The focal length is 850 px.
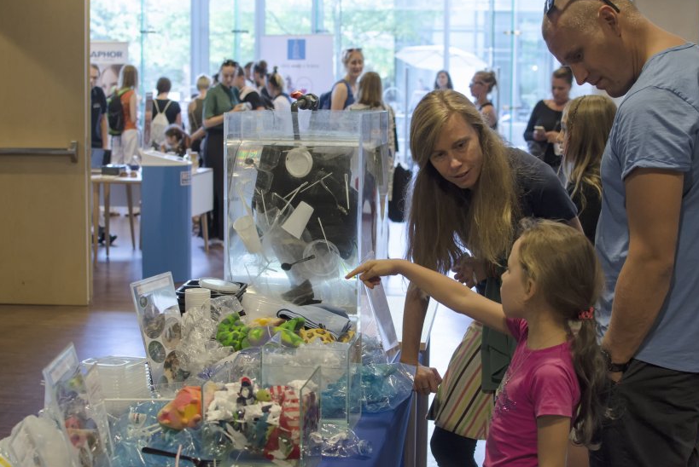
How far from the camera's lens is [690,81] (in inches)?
57.3

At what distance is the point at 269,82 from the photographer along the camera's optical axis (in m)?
8.88

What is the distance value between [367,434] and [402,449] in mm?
318

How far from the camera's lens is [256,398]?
1393 mm

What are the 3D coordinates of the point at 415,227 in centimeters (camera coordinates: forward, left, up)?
(206, -16, 1)

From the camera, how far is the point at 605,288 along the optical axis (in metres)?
1.64

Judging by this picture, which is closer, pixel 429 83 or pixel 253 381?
pixel 253 381

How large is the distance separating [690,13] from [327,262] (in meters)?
5.90

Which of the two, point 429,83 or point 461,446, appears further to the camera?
point 429,83

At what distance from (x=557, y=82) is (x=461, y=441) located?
4700 millimetres

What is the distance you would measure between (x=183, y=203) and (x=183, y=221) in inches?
4.9

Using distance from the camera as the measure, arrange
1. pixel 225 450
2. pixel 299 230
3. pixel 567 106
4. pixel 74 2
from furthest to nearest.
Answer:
pixel 74 2
pixel 567 106
pixel 299 230
pixel 225 450

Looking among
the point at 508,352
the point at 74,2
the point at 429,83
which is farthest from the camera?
the point at 429,83

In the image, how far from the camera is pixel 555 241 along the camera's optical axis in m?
1.50

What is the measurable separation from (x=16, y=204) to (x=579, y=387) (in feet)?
15.2

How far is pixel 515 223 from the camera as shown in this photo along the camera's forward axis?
1.92 meters

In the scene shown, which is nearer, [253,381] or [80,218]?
[253,381]

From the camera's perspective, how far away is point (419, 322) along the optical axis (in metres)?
2.08

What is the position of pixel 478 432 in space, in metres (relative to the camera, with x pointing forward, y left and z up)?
(1.97, -0.30, -0.46)

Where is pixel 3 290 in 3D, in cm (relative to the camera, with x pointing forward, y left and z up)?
(547, 222, -36)

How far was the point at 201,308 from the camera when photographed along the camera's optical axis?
1.99 meters

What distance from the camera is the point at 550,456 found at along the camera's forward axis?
144cm

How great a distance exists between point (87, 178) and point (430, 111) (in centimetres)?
389
